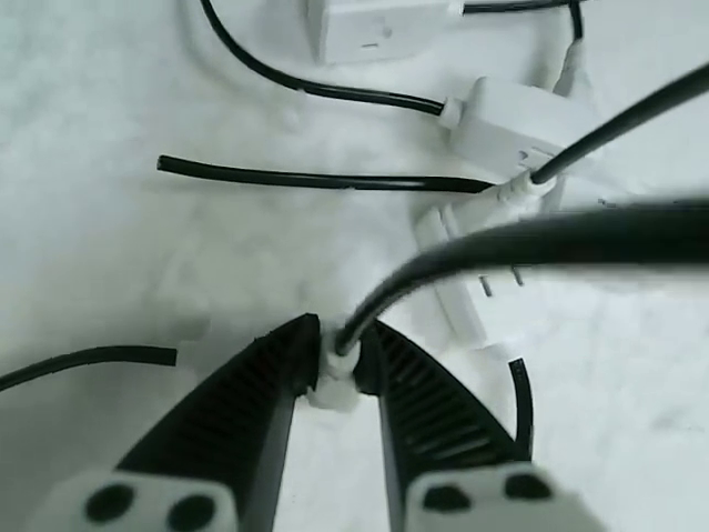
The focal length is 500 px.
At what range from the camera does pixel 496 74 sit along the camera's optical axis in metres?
0.205

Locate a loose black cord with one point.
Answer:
(311,178)

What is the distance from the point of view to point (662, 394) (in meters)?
0.181

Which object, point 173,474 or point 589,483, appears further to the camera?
point 589,483

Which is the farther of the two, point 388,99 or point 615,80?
point 615,80

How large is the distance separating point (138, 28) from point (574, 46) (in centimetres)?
16.6

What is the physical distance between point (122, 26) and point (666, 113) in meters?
0.221

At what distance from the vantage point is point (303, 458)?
6.24 inches

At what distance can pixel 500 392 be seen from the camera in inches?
6.80

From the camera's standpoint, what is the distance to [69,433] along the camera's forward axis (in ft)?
0.494

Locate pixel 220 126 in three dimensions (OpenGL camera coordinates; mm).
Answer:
(-48, 50, -182)

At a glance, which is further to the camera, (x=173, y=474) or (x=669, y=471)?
(x=669, y=471)

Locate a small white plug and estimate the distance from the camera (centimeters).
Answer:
(333, 388), 13.0 centimeters

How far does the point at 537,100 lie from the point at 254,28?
0.358 feet

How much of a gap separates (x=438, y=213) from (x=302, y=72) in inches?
3.11

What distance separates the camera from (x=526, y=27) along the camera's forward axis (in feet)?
0.698

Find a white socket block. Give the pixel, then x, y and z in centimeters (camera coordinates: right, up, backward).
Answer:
[375, 26], at (0.7, 8.5, -17.8)

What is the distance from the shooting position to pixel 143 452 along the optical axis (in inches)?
3.32

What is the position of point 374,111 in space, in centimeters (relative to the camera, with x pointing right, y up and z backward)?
(0.8, 5.9, -19.2)

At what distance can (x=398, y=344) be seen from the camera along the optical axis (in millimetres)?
121
